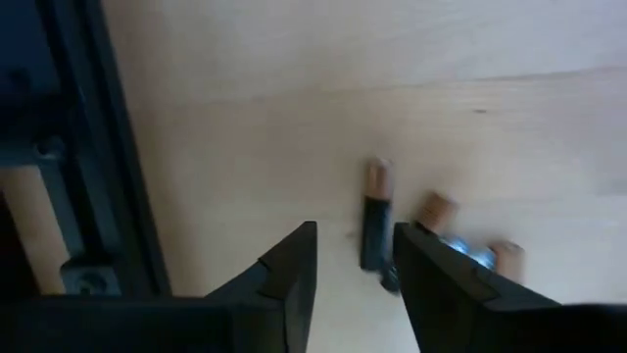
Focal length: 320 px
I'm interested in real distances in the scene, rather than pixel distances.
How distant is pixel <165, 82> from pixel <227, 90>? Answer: Around 0.022 m
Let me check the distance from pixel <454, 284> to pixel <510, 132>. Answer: Around 0.078 m
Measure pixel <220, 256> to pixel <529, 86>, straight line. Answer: Around 0.133 m
